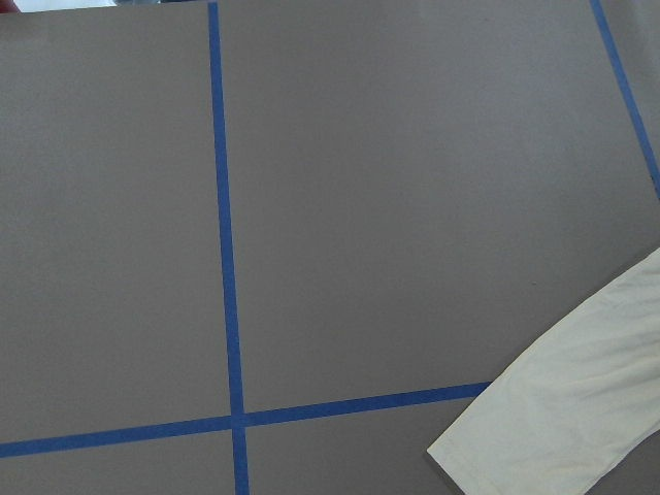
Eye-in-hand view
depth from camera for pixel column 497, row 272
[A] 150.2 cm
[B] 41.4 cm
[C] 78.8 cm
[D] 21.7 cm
[B] 41.4 cm
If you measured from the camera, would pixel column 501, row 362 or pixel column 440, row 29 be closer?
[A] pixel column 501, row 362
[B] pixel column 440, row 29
[A] pixel column 501, row 362
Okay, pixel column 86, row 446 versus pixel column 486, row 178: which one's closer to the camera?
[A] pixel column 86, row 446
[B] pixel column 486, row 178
[A] pixel column 86, row 446
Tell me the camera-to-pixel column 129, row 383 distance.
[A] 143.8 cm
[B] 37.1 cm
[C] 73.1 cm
[B] 37.1 cm
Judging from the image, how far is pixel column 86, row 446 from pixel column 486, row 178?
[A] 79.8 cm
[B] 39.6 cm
[B] 39.6 cm
